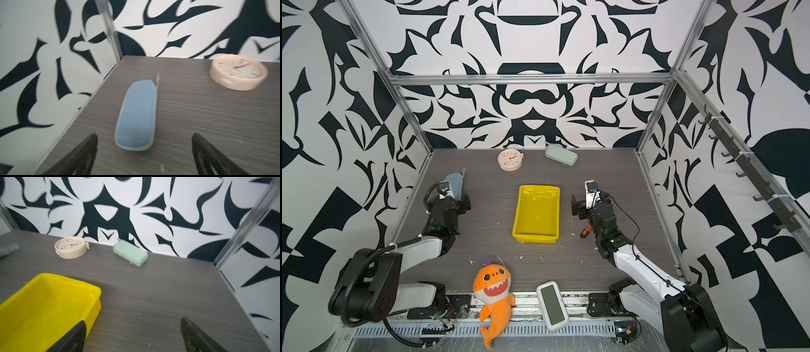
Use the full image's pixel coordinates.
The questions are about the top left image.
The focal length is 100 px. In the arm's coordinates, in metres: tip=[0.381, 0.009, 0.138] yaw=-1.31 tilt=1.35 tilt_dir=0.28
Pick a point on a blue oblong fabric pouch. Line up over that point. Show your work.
Blue oblong fabric pouch: at (136, 109)
Where the gripper would land: (146, 173)
Error right in the image ≈ -0.018 m
Error up in the image ≈ 0.100 m
Image right, in the arm's axes = (cos(yaw), sin(yaw)) = (cos(-1.31), sin(-1.31)) = (0.258, -0.966)
Image up, in the arm's axes = (-sin(yaw), cos(yaw)) = (0.966, 0.258)
Move = error right · image right + error up · image up = -0.018 · (0.258, -0.966) + 0.100 · (0.966, 0.258) = (0.092, 0.043) m
Target = tip + move = (0.381, 0.009) + (0.092, 0.043) = (0.473, 0.052) m
Length of the move = √(0.092² + 0.043²) = 0.102 m
Lined up already (within 0.02 m)? 0.102 ≥ 0.02, so no
